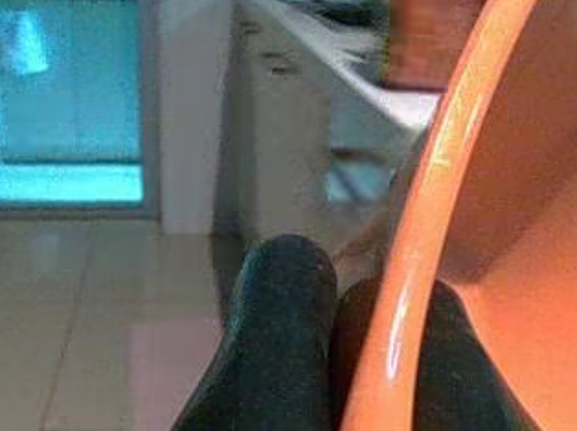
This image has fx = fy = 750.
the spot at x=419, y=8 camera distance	63.4cm.
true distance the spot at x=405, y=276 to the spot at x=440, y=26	60.9cm.
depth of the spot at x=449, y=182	6.8cm.
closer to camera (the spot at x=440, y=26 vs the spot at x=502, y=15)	The spot at x=502, y=15.
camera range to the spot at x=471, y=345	7.3cm.
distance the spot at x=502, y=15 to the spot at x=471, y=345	3.2cm.
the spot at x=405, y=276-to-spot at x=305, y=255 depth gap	2.3cm.
